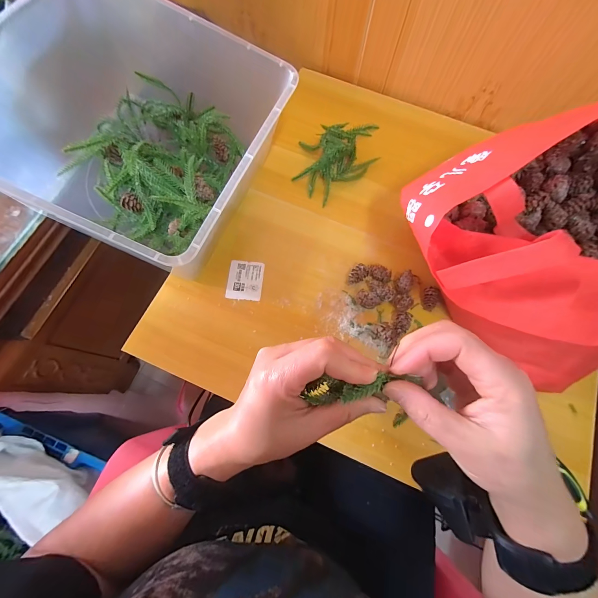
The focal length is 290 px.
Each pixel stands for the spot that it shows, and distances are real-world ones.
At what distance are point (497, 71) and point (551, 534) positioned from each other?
23.46 inches

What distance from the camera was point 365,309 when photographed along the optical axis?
0.40 meters

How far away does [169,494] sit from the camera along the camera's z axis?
0.692ft

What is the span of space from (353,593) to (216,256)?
387 millimetres

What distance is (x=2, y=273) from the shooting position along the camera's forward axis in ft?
1.26

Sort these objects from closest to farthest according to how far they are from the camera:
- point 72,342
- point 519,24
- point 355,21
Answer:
point 519,24
point 355,21
point 72,342

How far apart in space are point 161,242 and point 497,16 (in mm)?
568

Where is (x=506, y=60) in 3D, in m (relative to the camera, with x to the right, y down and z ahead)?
(0.316, -0.363, 0.438)

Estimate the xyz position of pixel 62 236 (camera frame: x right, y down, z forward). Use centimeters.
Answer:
(-36.9, -9.8, 44.9)

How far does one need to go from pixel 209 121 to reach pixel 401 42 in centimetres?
34.9

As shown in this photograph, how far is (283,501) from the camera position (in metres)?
0.41

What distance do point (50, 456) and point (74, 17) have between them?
660mm

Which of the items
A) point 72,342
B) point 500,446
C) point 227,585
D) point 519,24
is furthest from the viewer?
point 72,342

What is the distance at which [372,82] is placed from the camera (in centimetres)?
54.3

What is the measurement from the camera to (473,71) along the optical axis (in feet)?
1.53

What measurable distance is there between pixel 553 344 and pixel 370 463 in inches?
9.48

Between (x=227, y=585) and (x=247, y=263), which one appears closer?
(x=227, y=585)

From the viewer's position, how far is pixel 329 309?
0.40 metres

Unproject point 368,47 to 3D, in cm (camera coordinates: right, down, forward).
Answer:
(12.1, -43.5, 49.8)

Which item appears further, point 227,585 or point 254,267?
point 254,267

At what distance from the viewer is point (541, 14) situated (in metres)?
0.39

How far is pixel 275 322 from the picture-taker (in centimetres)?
39.4

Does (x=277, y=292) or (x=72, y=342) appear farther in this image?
(x=72, y=342)
